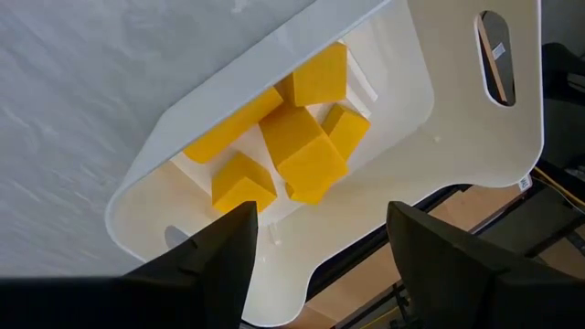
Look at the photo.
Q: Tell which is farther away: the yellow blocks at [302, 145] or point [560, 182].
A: I think point [560, 182].
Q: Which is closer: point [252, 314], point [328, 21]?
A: Point [328, 21] is nearer.
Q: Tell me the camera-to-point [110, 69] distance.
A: That's 6.5 inches.
